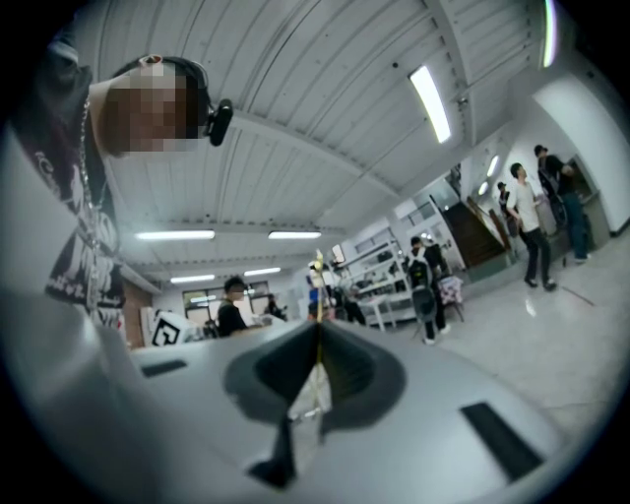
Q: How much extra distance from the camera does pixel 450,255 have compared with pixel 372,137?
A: How much farther pixel 450,255 is than pixel 372,137 from the camera: 2.38m.
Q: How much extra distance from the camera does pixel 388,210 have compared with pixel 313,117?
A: How much farther pixel 388,210 is than pixel 313,117 from the camera: 2.19m.
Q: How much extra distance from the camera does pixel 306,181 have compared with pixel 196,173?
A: How much farther pixel 306,181 is than pixel 196,173 from the camera: 0.83m.
